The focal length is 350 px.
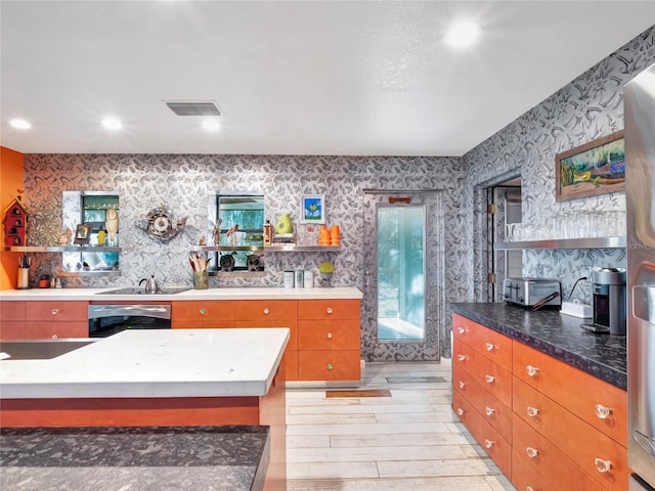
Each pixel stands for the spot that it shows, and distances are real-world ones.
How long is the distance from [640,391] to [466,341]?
1.52 m

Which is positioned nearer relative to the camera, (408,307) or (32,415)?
(32,415)

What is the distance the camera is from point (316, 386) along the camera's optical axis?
11.5ft

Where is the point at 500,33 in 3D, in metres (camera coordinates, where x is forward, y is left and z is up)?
(1.84, -0.91, 1.11)

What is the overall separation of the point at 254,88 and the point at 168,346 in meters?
1.82

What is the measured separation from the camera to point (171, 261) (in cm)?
408

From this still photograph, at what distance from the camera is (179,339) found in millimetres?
1615

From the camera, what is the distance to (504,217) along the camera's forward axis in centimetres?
393

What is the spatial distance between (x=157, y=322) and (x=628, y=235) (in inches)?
142

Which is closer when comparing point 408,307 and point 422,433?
point 422,433

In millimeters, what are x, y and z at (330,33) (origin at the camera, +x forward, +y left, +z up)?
(1847, -13, 1115)

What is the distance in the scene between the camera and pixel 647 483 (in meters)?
1.09

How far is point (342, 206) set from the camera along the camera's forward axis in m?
4.18

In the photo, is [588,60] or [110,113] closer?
[588,60]

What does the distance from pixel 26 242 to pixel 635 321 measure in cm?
533

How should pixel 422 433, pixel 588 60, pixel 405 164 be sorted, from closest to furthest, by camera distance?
pixel 588 60
pixel 422 433
pixel 405 164

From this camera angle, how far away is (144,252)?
161 inches

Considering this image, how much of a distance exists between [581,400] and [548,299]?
1118mm

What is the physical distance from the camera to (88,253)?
165 inches

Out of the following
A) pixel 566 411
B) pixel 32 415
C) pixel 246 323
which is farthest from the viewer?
pixel 246 323

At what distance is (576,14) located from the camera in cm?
171

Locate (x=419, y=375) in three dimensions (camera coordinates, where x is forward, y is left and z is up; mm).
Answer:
(3803, -990, -1411)

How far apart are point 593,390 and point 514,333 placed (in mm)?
545
